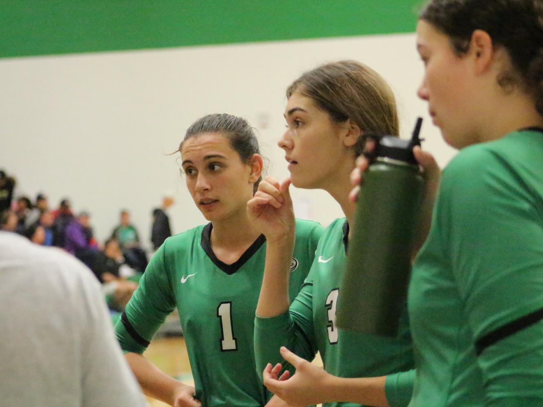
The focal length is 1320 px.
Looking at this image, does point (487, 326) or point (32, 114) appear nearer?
point (487, 326)

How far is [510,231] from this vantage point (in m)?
1.72

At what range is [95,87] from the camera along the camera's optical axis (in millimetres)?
20269

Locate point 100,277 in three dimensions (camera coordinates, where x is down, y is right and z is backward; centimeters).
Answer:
(96, -221, -1710)

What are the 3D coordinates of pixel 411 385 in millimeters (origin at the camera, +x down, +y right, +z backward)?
(375, 288, -2722)

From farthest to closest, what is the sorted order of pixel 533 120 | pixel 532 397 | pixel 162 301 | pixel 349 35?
1. pixel 349 35
2. pixel 162 301
3. pixel 533 120
4. pixel 532 397

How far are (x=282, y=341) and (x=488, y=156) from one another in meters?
1.59

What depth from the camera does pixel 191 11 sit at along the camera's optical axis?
40.5 feet

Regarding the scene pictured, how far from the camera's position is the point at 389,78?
16.9 metres

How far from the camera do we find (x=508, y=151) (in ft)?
5.93

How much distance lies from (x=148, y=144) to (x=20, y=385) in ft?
60.4

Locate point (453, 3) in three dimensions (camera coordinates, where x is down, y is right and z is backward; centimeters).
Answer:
(-30, 28, -201)

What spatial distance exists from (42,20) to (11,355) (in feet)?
36.3

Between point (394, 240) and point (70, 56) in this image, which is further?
point (70, 56)

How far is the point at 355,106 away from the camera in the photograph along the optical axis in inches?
130

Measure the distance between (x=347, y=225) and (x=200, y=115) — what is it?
620 inches

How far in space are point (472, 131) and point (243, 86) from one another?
53.5 feet

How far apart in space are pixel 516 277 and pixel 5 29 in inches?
444

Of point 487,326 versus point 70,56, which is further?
point 70,56

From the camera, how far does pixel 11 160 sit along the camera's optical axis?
2130cm

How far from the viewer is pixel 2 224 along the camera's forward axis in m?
16.1

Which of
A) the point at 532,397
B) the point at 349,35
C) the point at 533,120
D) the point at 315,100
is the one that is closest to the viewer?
the point at 532,397

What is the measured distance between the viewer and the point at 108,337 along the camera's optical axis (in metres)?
1.87
